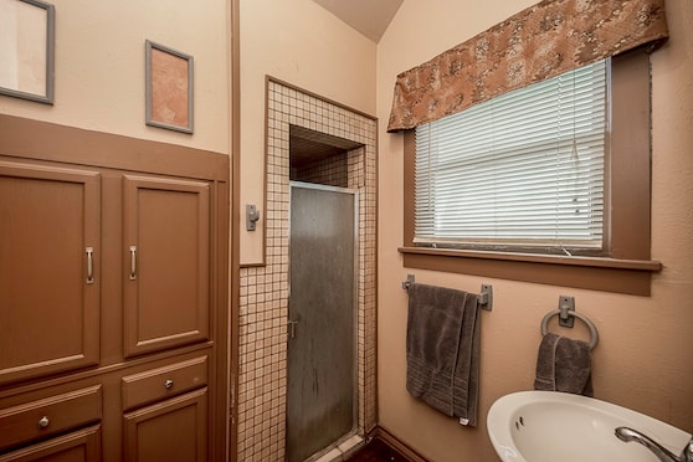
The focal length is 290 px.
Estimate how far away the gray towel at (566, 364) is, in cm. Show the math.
Endpoints: (560, 335), (560, 392)
Real size ≈ 22.5 cm
Size in the image = 392 − 335 = 57 px
Distance from the camera = focal length × real size ÷ size in the image = 290 × 22.5 ÷ 57 = 114.5 cm
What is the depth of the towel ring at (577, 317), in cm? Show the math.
Endpoints: (541, 320), (598, 336)
Real size ≈ 23.6 cm
Size in the image = √((598 − 541)² + (336 − 320)²) = 59 px
Distance from the camera = focal length × real size ÷ size in the image = 290 × 23.6 ÷ 59 = 116.0 cm
